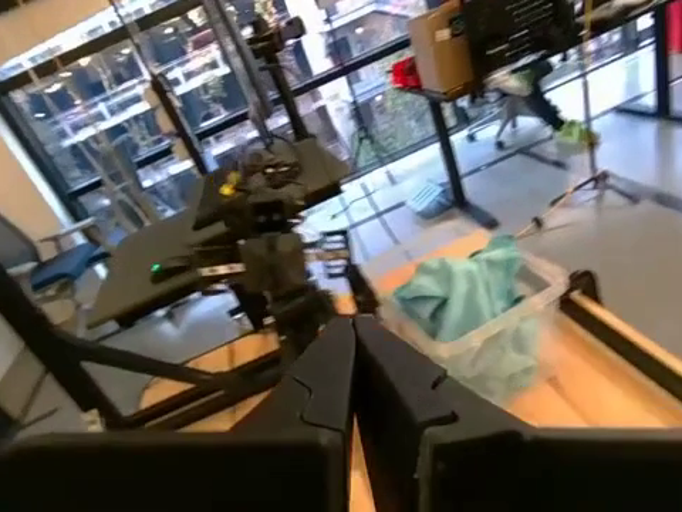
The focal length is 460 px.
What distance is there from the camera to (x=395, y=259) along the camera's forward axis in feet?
8.74

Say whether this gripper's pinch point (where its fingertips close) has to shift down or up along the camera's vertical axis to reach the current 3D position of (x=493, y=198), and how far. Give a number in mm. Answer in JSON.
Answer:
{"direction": "up", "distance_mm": 373}

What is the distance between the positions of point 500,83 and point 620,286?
108.7 centimetres

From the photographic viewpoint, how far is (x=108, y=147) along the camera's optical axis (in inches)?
127.19

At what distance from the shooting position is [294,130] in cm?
158.5

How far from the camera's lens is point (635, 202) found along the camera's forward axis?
2358 mm

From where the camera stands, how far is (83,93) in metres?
3.16

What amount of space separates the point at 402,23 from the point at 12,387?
3684 millimetres

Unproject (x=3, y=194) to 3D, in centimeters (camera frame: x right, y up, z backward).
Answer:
(-234.4, 43.0, -303.4)

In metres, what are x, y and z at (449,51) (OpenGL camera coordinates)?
(0.517, 0.977, -2.235)

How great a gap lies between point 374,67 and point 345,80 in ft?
0.77

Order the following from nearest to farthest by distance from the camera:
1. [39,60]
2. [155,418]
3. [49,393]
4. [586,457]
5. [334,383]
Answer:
[586,457] → [334,383] → [155,418] → [49,393] → [39,60]

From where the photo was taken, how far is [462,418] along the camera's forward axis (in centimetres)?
6.2

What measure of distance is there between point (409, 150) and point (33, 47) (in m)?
2.82

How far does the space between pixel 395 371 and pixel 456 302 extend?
52.0 cm

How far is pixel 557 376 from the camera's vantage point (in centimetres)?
61.2

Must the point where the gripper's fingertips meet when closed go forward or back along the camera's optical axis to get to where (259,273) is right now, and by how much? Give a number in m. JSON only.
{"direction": "forward", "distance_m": 0.392}

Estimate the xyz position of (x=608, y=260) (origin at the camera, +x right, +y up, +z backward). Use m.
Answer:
(1.163, -0.021, -2.071)

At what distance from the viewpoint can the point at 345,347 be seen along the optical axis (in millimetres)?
86

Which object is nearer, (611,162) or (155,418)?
(155,418)

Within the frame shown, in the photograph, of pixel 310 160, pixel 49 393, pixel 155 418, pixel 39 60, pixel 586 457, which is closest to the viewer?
pixel 586 457

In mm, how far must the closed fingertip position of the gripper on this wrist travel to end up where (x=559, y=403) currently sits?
560

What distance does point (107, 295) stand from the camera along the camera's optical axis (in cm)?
125.3

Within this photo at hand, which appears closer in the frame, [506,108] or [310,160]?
[310,160]

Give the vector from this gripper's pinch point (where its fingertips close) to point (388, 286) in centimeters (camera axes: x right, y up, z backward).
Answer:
(8.9, -4.2, -81.4)

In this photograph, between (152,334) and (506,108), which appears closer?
(152,334)

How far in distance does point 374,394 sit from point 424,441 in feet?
0.08
